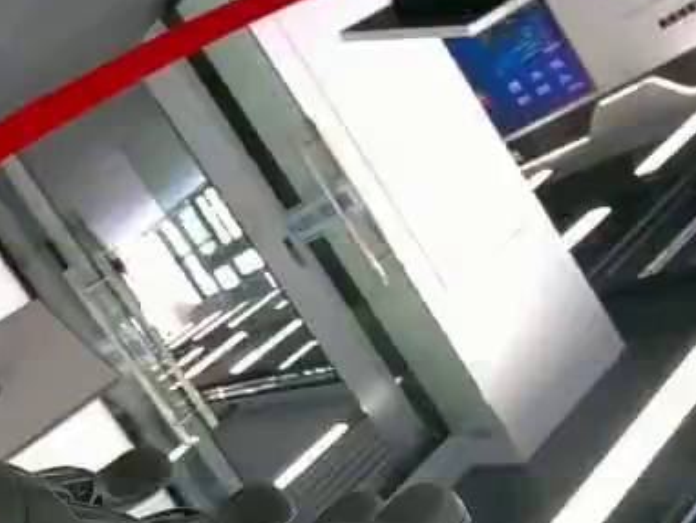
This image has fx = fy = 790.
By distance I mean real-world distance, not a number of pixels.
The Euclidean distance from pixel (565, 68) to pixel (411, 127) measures 17.7 feet.
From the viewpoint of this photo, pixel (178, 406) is 9.8 feet away.
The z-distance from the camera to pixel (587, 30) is 27.5 feet.
